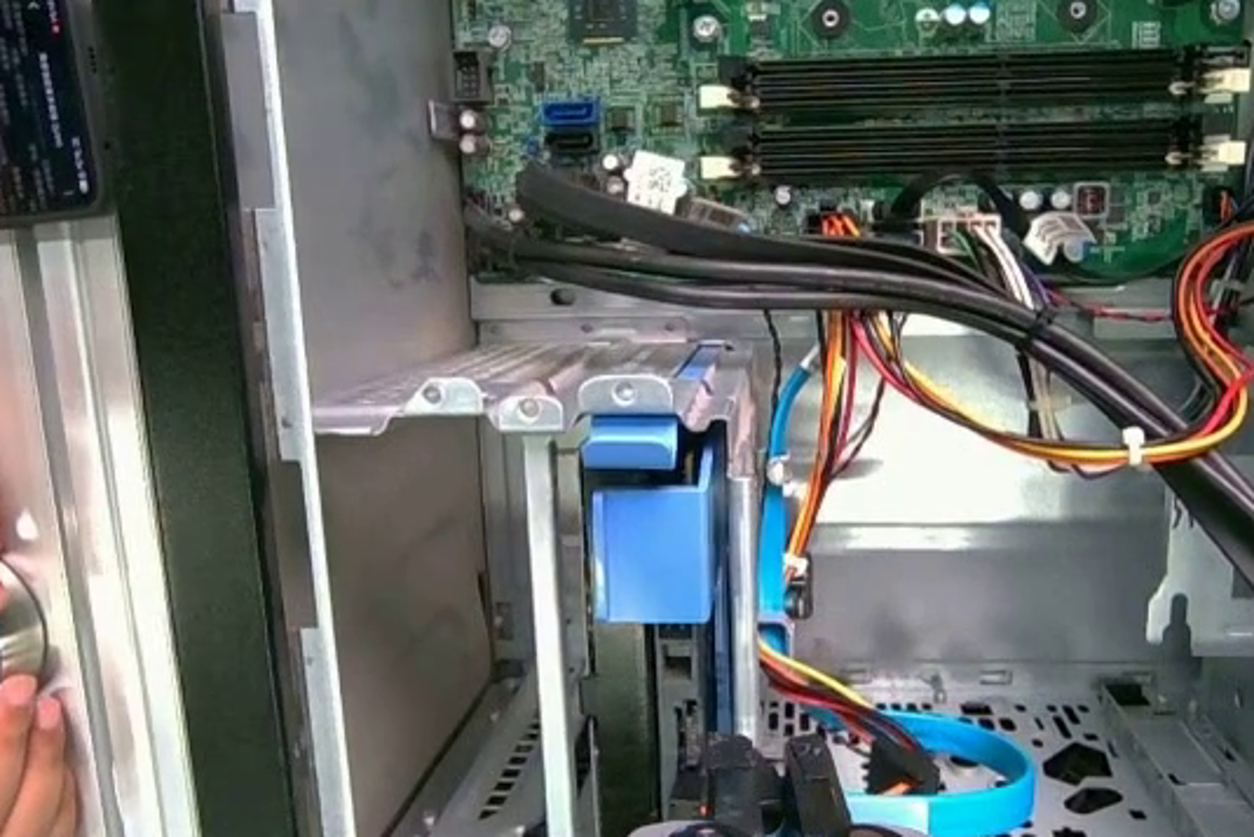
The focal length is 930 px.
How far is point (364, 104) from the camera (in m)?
0.242
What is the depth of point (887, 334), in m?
0.244
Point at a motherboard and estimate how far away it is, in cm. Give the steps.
Position in the image: (774, 29)
Opposite edges: (455, 53), (1243, 53)
Span in pixels = 1243 - 455 = 788 px
Real span ≈ 23.8 cm
Depth = focal length · real span / span in pixels = 930 · 23.8 / 788 = 28.1 cm
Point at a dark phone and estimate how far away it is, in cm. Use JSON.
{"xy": [36, 169], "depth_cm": 31.9}
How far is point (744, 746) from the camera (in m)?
0.157
